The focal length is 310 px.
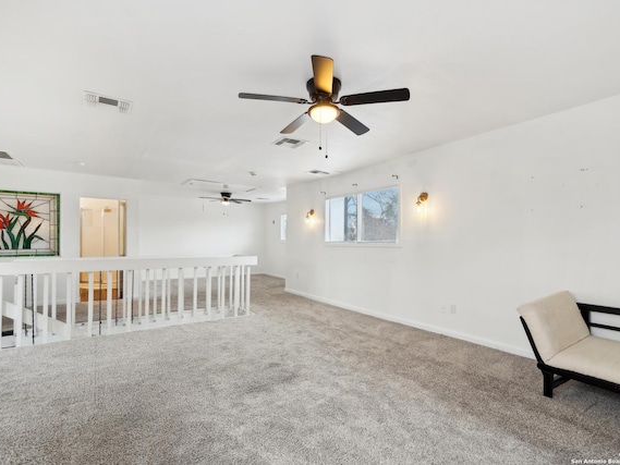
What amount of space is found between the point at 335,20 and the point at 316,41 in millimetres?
227

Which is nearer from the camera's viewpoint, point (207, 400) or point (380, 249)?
point (207, 400)

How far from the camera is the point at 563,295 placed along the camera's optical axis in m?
2.90

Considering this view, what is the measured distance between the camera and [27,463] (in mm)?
1766

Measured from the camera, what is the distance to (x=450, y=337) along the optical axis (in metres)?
4.05

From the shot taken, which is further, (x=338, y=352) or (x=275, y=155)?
(x=275, y=155)

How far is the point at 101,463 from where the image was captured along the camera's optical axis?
1.76 m

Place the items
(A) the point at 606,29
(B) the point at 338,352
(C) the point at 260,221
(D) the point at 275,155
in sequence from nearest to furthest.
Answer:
(A) the point at 606,29, (B) the point at 338,352, (D) the point at 275,155, (C) the point at 260,221

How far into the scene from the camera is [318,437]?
2.00m

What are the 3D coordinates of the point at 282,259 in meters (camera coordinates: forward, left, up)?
(10.47, 0.89, -0.91)

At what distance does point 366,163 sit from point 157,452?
4570 mm

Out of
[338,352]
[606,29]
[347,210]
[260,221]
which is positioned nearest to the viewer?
[606,29]

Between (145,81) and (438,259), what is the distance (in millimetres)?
3886

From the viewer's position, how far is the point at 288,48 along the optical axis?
219 cm

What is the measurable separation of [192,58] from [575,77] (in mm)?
3018

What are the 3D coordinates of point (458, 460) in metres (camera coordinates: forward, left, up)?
(1.79, -0.85, -1.31)

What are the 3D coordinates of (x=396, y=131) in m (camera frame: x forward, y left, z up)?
(3.72, -1.03, 1.21)

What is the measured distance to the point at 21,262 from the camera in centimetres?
362

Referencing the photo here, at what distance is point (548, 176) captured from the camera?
3.23 m

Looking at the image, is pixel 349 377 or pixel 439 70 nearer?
pixel 439 70

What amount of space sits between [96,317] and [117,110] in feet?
11.5

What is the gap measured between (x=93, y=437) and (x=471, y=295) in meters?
3.89

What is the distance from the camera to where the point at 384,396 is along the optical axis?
2.50m
